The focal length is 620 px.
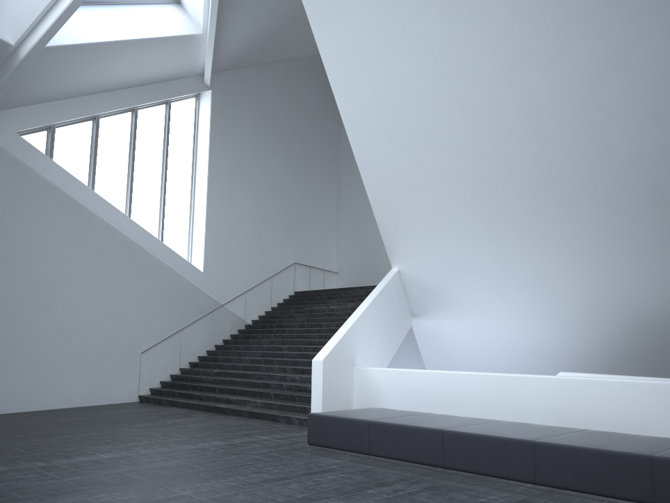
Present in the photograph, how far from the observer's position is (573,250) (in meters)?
12.3

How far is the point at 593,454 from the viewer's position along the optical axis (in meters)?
5.98

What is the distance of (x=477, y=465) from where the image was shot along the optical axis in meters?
6.83

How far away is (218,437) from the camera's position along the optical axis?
33.4 feet

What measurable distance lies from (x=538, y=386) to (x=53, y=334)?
10.6 metres

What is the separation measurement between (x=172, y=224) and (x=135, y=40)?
584cm

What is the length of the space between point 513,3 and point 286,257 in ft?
48.9

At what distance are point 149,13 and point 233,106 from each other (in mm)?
5528

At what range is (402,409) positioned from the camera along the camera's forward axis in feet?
40.5

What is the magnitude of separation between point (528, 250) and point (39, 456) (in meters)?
9.91

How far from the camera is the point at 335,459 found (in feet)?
27.3

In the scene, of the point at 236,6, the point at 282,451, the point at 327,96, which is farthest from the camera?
the point at 327,96

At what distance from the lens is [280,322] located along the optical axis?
65.1ft

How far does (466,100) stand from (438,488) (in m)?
7.11

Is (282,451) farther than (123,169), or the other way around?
(123,169)

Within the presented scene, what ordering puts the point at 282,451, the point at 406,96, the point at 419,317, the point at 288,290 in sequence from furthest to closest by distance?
the point at 288,290, the point at 419,317, the point at 406,96, the point at 282,451

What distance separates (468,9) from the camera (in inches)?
388

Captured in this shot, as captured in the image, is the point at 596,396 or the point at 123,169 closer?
the point at 596,396

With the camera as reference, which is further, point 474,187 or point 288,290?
point 288,290

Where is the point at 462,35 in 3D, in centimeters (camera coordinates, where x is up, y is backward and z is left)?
(358, -1028, -212)

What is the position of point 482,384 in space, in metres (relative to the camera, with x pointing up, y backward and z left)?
(-2.40, -11.14, -2.67)

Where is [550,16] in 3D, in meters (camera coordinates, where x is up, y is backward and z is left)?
(3.45, -9.07, -3.16)

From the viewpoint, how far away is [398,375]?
12512 millimetres
